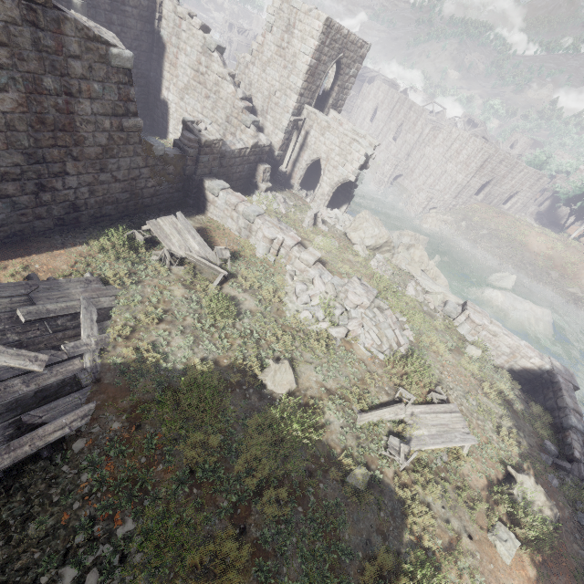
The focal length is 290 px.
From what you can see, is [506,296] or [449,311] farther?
[506,296]

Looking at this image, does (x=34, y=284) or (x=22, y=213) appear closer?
(x=34, y=284)

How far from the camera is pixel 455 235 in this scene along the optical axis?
1419 inches

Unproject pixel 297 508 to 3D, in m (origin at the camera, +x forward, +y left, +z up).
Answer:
(6.62, -0.11, -4.91)

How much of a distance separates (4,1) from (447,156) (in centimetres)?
4446

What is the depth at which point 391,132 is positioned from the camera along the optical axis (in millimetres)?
48469

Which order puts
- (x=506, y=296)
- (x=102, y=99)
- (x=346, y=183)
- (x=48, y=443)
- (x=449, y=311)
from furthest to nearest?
(x=506, y=296) > (x=346, y=183) > (x=449, y=311) > (x=102, y=99) > (x=48, y=443)

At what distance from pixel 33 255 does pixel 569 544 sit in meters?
18.0

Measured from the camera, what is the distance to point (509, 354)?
15.0 m

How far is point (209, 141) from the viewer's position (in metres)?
13.1

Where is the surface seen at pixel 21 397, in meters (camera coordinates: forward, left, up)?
(5.99, 5.55, -2.16)

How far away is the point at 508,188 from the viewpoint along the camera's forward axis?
135 feet

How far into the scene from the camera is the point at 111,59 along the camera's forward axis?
8.50 m

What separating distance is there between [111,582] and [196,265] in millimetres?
9075

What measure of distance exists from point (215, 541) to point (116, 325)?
5.89 m

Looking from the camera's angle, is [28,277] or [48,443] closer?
[48,443]

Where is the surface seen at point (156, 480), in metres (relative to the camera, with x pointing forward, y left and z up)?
(6.14, 2.85, -3.96)

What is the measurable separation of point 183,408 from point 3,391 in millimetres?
3507

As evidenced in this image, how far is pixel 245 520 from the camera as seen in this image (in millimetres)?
6148

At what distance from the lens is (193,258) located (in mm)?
11227

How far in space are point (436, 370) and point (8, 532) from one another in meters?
12.7

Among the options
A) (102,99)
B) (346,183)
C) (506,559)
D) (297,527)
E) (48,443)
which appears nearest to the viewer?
(48,443)

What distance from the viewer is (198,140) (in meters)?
12.9
